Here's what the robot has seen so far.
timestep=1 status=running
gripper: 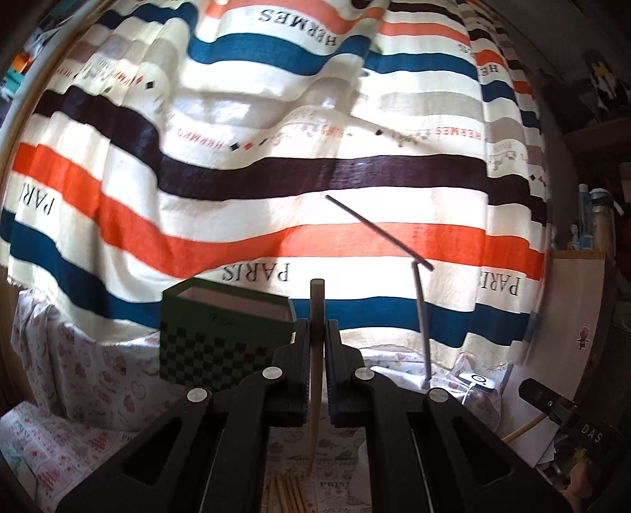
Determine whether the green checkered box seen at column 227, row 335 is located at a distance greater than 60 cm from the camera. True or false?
false

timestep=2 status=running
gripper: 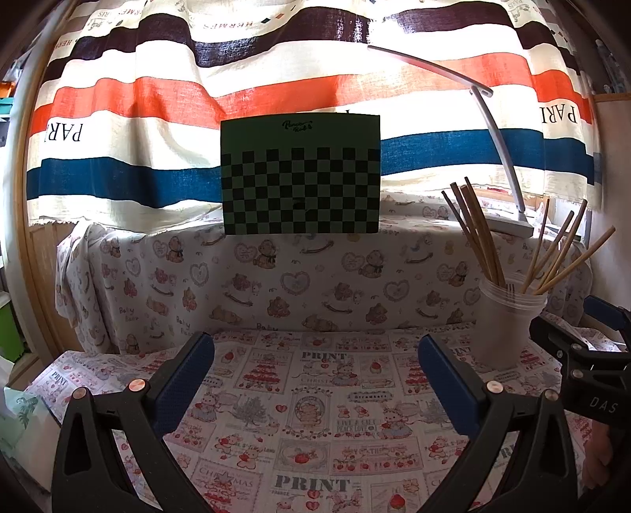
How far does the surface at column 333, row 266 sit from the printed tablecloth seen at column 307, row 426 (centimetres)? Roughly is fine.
18 cm

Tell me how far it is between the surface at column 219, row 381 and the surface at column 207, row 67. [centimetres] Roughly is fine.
44 cm

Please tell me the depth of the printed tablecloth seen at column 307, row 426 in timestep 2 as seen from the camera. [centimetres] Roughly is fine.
18 cm

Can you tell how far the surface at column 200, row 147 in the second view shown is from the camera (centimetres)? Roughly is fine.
29 cm

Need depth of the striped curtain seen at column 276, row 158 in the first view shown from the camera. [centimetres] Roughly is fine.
32 cm

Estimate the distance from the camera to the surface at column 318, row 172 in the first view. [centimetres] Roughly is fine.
40 cm

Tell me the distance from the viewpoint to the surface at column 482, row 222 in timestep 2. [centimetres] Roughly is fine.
20 cm

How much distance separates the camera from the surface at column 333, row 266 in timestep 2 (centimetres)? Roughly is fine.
30 cm

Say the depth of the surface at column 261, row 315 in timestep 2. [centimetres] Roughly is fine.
32 cm

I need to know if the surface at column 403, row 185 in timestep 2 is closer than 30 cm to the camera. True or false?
false

